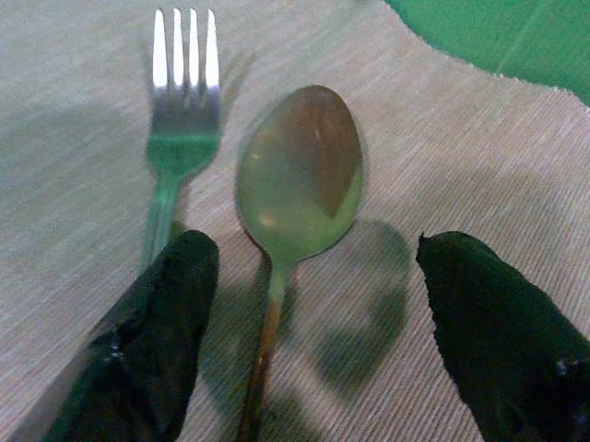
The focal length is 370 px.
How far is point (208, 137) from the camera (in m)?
0.13
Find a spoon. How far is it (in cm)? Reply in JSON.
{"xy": [300, 169], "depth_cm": 11.6}
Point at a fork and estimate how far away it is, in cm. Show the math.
Position in the image: (182, 138)
Opposite edges: (148, 137), (217, 141)
Span in the image = sqrt((217 - 148)^2 + (141 - 137)^2) = 69 px
Real span: about 2.3 cm
Depth = focal length * real span / span in the image = 370 * 2.3 / 69 = 12.3 cm
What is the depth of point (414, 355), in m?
0.10
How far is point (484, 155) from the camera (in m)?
0.14
